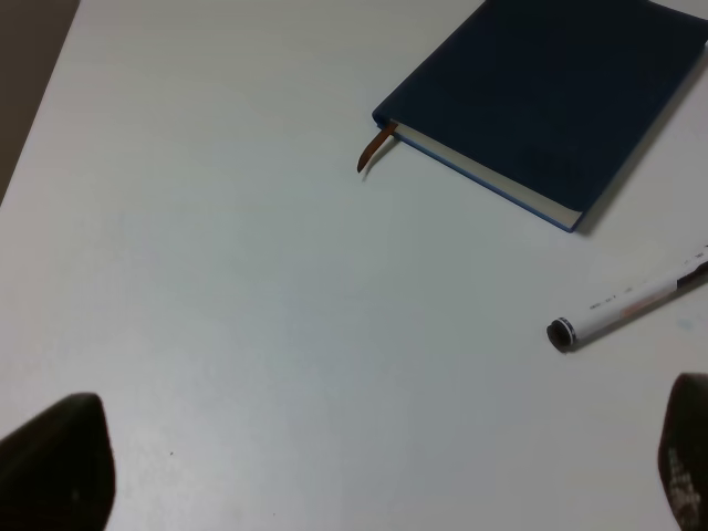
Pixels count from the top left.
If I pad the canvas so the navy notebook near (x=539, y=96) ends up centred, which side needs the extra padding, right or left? Right.
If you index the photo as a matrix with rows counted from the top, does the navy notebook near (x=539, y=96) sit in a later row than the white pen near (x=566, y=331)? No.
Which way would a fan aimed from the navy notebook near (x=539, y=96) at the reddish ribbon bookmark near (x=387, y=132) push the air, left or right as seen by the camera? Left.
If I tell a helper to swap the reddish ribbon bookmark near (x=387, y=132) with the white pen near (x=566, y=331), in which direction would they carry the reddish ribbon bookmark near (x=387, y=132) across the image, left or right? Right.
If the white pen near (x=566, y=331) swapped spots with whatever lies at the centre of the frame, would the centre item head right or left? Right.
